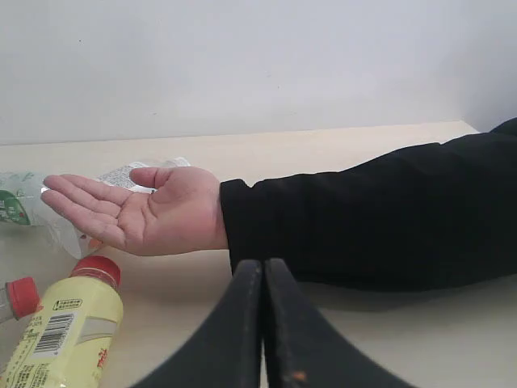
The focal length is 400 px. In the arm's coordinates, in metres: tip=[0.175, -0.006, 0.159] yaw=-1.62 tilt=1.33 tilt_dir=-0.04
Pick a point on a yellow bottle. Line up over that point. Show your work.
Yellow bottle: at (56, 324)
Going straight down, the gripper lands: below the picture
Offset right in the picture ≈ -0.138 m
Offset up in the picture ≈ 0.090 m
Picture right, in the arm's axes = (cos(yaw), sin(yaw)) = (cos(-1.62), sin(-1.62)) = (-0.049, -0.999)
Picture up, in the arm's axes = (-sin(yaw), cos(yaw)) = (0.999, -0.049)
Move = offset right * picture right + offset up * picture up = -0.138 * (-0.049, -0.999) + 0.090 * (0.999, -0.049) = (0.097, 0.133) m
Goal = tip + move = (0.175, -0.006) + (0.097, 0.133) = (0.272, 0.127) m
Length of the move = sqrt(0.097^2 + 0.133^2) = 0.165 m
Lined up before moving (within 0.02 m)? 0.165 >= 0.02, so no
